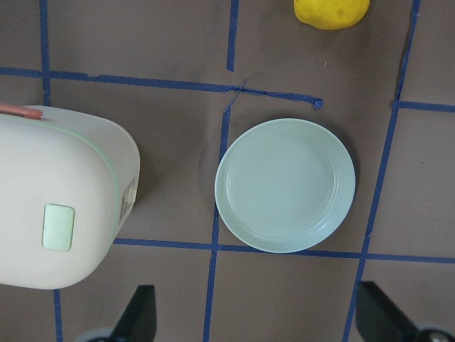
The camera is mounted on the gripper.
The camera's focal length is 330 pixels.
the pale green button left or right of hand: left
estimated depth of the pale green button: 30 cm
